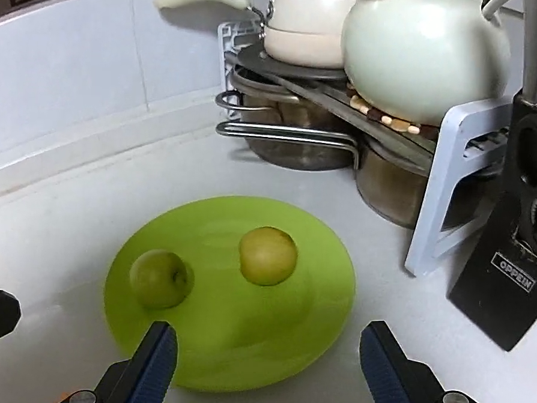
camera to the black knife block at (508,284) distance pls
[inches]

9.7

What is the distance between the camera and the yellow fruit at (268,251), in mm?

301

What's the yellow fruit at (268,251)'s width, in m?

0.048

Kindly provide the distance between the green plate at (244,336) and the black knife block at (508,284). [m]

0.216

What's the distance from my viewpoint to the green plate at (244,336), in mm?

285

